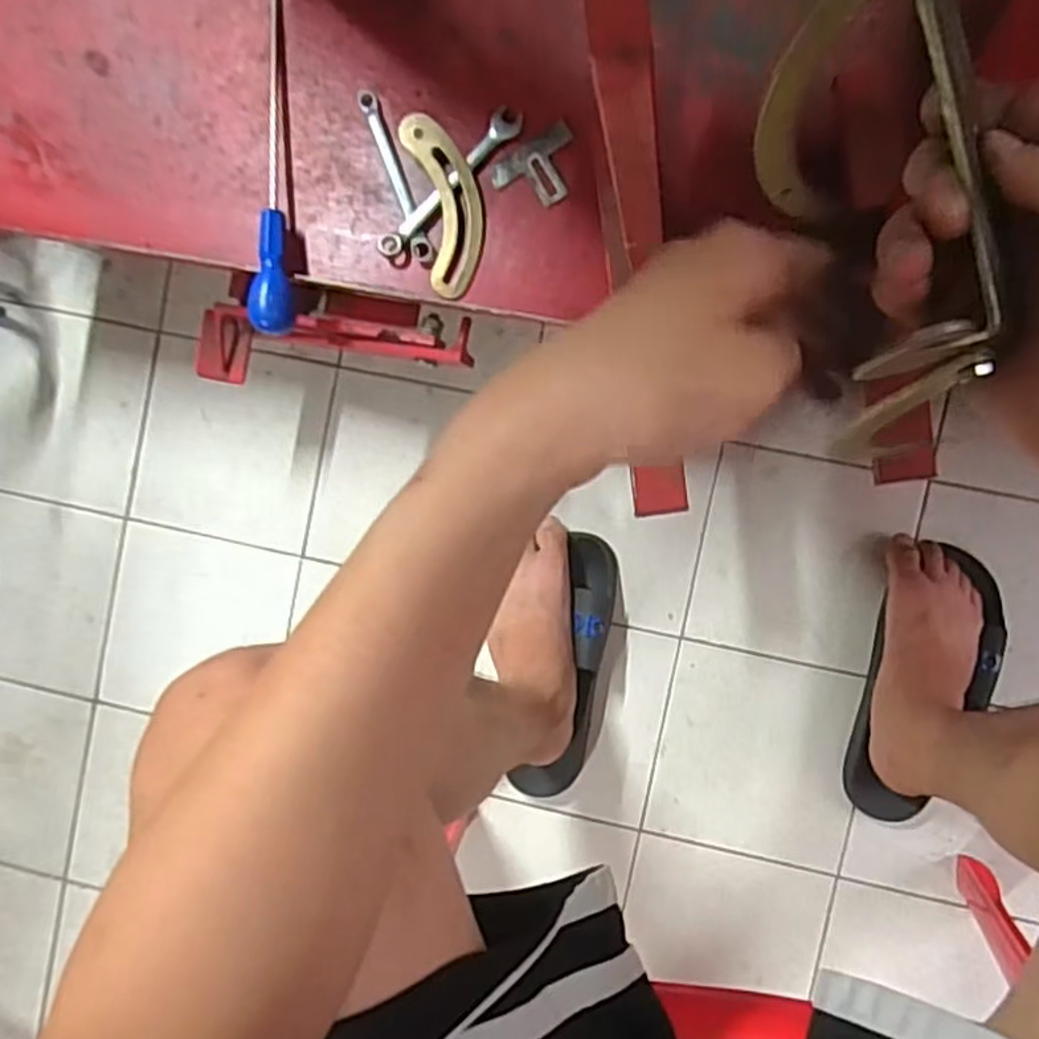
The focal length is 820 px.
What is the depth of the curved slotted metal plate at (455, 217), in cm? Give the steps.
Edge pixels: (420, 111), (460, 299)
Actual span parallel to the image plane ≈ 14.9 cm
Span in pixels = √((460 - 420)² + (299 - 111)²) = 192 px
Distance = focal length × actual span / span in pixels = 820 × 14.9 / 192 = 63.6 cm
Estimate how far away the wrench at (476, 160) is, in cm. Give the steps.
Edge pixels: (519, 114), (382, 255)
Actual span parallel to the image plane ≈ 15.2 cm
Span in pixels = √((519 - 382)² + (255 - 114)²) = 197 px
Distance = focal length × actual span / span in pixels = 820 × 15.2 / 197 = 63.3 cm
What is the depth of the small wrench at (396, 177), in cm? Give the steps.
Edge pixels: (364, 90), (399, 265)
Actual span parallel to the image plane ≈ 13.9 cm
Span in pixels = √((399 - 364)² + (265 - 90)²) = 178 px
Distance = focal length × actual span / span in pixels = 820 × 13.9 / 178 = 64.0 cm
